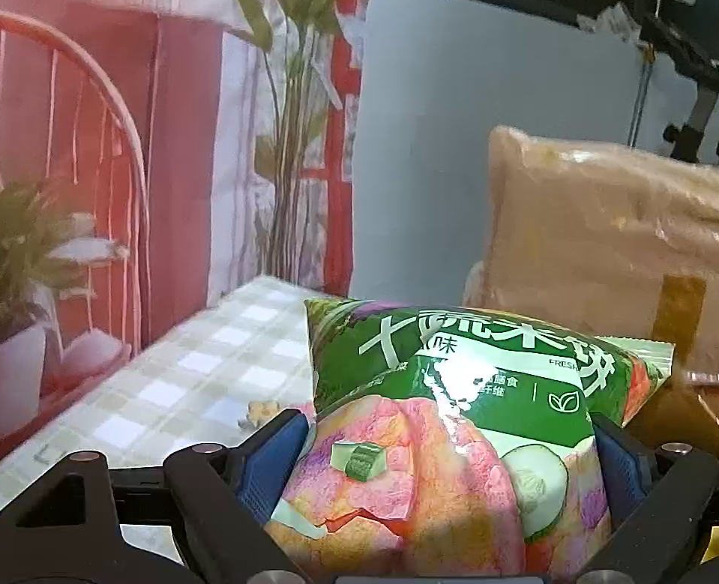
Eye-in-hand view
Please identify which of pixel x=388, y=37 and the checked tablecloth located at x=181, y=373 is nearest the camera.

I'd say the checked tablecloth located at x=181, y=373.

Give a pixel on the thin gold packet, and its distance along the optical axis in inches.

I can't tell, because I don't see any thin gold packet.

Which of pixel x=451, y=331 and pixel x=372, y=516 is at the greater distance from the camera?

Pixel x=451, y=331 is the farther one.

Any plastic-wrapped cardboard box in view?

Yes

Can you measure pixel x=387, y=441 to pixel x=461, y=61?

I get 52.4 inches.

